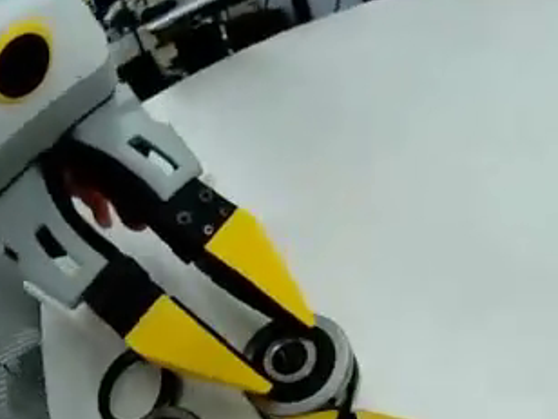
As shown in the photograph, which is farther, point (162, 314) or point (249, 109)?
point (249, 109)

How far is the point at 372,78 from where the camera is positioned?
0.329 metres

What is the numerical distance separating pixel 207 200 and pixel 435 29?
0.393 meters

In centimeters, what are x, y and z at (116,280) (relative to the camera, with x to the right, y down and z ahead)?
(-5.7, 2.4, 12.3)

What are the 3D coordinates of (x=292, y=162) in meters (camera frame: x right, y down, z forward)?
(0.009, -0.032, 0.261)

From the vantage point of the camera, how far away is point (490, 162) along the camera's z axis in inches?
7.56

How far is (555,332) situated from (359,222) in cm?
11.0

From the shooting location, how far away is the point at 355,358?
137 mm

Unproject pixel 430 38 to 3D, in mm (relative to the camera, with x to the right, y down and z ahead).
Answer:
(163, -195, 377)

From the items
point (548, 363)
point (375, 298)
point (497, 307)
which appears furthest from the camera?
point (375, 298)

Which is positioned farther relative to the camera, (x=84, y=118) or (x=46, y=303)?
(x=46, y=303)

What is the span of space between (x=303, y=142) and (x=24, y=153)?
19.6cm

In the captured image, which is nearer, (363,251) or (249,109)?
(363,251)

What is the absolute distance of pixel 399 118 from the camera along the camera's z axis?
25.9cm

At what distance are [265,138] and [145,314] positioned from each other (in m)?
0.209

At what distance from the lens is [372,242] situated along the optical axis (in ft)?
0.591

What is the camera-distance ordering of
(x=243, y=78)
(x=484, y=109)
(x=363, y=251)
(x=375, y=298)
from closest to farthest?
1. (x=375, y=298)
2. (x=363, y=251)
3. (x=484, y=109)
4. (x=243, y=78)

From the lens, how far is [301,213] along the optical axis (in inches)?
8.53

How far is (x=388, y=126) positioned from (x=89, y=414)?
258 mm

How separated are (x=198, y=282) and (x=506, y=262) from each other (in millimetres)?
155

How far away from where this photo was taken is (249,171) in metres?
0.272

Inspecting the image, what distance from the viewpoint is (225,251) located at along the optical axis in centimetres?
13.4

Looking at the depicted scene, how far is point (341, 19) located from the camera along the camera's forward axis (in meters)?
0.573
